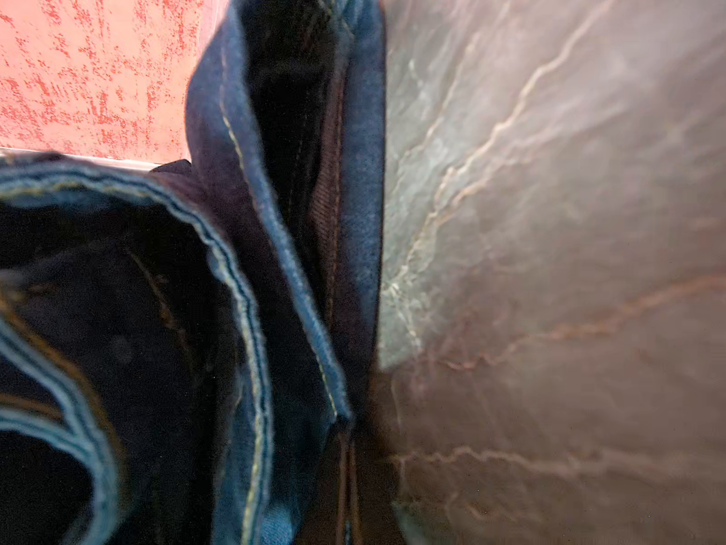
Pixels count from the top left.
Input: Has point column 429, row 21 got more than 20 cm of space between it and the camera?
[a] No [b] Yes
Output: [a] No
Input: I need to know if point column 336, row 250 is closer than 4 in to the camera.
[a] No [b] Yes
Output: [b] Yes
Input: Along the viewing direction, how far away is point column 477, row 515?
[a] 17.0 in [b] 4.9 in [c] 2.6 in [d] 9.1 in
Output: [c] 2.6 in
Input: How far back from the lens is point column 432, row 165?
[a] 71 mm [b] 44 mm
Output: [a] 71 mm
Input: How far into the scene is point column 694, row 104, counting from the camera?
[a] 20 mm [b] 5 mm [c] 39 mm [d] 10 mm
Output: [c] 39 mm
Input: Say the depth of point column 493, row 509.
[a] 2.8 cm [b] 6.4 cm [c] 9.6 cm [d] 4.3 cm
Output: [b] 6.4 cm
